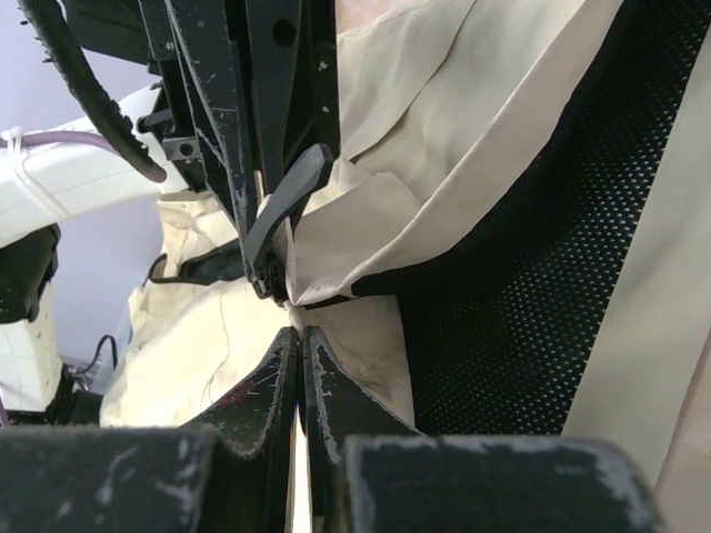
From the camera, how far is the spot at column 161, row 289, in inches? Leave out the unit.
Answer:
21.0
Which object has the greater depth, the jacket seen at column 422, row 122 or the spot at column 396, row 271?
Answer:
jacket seen at column 422, row 122
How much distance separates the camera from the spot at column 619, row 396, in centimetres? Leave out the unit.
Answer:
13.5
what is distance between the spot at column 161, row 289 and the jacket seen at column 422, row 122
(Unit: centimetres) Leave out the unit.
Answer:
39.5
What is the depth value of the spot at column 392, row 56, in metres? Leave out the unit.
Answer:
0.292
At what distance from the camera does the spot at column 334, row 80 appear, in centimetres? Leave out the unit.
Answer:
20.0
